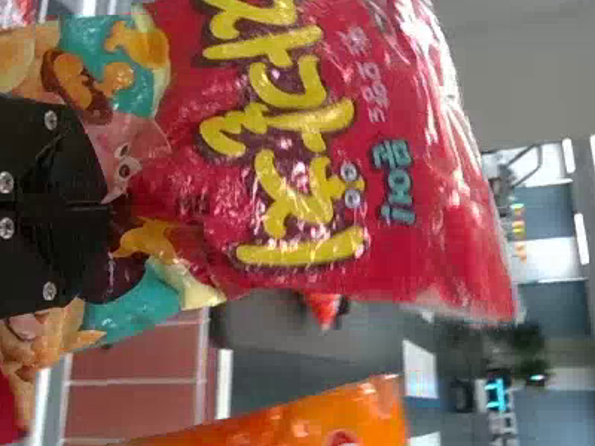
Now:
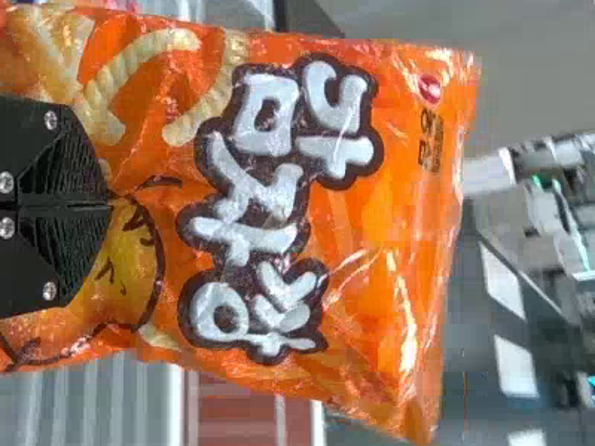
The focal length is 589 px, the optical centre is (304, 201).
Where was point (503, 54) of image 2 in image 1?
[457, 55]
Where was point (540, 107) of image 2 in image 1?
[485, 116]
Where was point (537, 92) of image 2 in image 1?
[485, 100]
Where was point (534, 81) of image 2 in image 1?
[484, 88]
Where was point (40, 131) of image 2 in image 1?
on the gripper
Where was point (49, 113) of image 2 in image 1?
on the gripper
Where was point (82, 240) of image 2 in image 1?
on the gripper
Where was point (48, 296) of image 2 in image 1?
on the gripper
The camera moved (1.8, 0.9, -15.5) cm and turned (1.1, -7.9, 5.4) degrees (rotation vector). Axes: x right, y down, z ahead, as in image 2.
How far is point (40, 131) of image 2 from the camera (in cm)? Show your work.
Match in image 1: it moves with the camera, so can't triangulate
Depth by eye: about 14.4 cm
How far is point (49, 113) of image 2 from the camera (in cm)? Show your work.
Match in image 1: it moves with the camera, so can't triangulate
Depth by eye: about 14.7 cm
